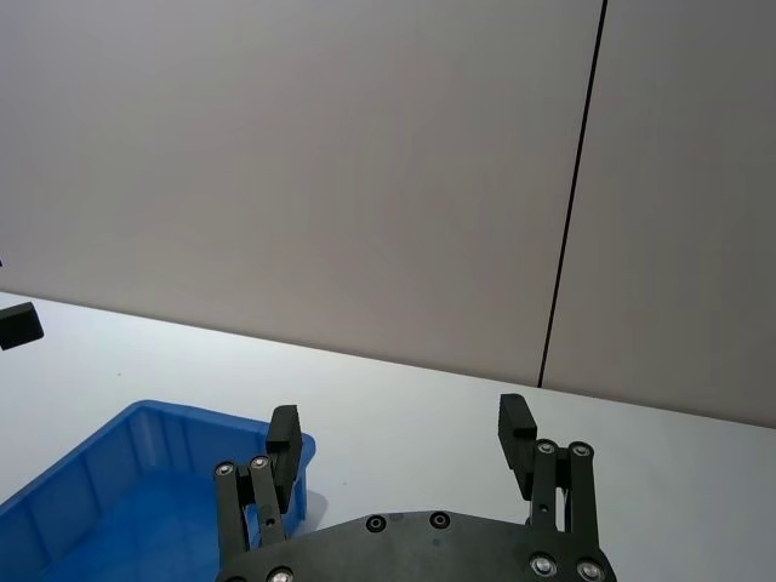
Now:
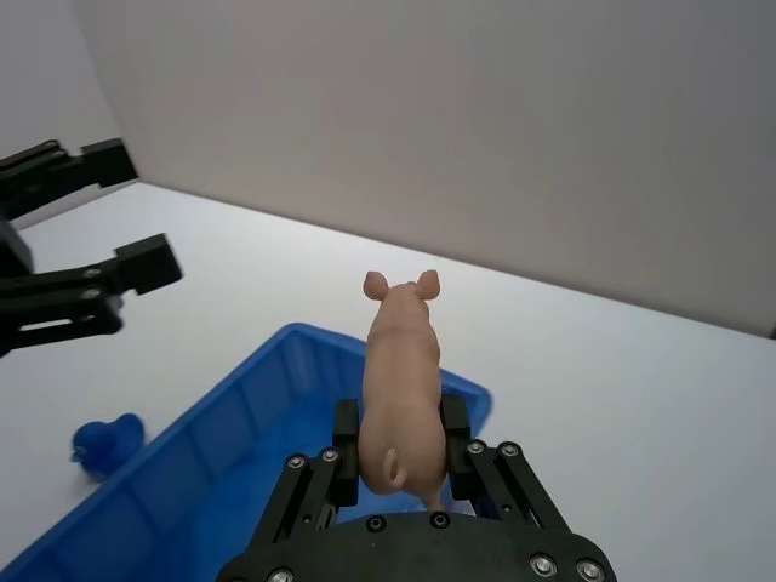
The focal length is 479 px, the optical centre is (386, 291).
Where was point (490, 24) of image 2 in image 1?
[312, 157]
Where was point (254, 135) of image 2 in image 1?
[106, 238]
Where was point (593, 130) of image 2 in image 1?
[394, 235]
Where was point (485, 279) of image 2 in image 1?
[324, 358]
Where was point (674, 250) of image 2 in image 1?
[463, 323]
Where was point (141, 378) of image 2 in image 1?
out of view
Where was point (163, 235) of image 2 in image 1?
[30, 303]
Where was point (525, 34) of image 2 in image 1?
[338, 165]
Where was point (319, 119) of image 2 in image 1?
[171, 225]
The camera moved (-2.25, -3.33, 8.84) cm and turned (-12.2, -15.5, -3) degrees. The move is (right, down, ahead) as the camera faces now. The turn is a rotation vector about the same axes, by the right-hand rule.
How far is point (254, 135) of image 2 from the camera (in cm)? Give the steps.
Match in image 1: (106, 238)
Lens distortion: small
Without the rotation = (106, 238) rotated by (12.2, 15.5, 3) degrees = (256, 131)
Parallax in y = 131 - 135 = -4 px, too small to triangulate
Depth ≈ 64.7 cm
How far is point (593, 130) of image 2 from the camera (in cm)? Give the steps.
Match in image 1: (394, 235)
Lens distortion: small
Without the rotation = (394, 235) rotated by (12.2, 15.5, 3) degrees = (538, 126)
Parallax in x = 538 - 593 = -55 px
Pixels from centre = 538 - 386 = 152 px
Depth = (focal length × move right - pixels from centre × move ahead) / parallax = (479 × (-2.25) - 152 × 8.84) / (-55) = (-1077.75 - 1343.68) / (-55) = -2421.43 / (-55) = 44.0 cm
